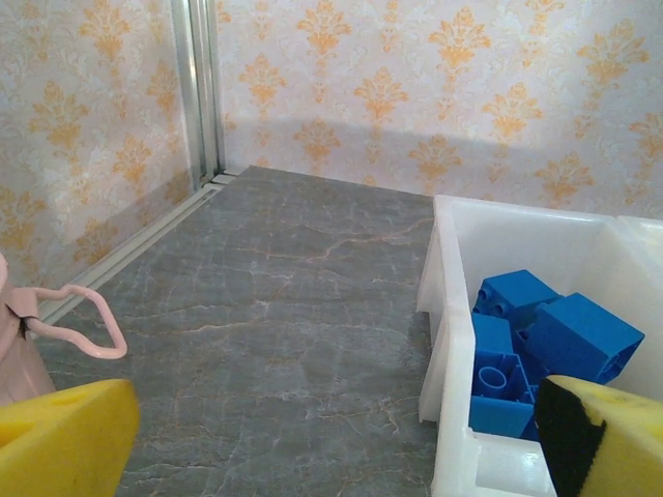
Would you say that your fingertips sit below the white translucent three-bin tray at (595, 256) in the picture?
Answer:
Yes.
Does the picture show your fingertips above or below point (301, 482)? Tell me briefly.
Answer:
The fingertips appear above point (301, 482) in the picture.
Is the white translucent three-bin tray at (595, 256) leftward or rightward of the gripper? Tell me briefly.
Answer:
Hmm, right.
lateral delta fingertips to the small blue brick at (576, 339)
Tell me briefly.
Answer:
Probably 0.124 m to the right.
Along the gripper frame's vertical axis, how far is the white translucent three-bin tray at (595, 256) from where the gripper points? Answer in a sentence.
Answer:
Shift 0.049 m down.
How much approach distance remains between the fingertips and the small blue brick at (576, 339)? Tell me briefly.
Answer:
0.097 m ahead.
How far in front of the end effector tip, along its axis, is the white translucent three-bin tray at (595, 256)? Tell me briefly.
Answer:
Approx. 0.172 m.
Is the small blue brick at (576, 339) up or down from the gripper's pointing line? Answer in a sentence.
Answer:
Shift down.
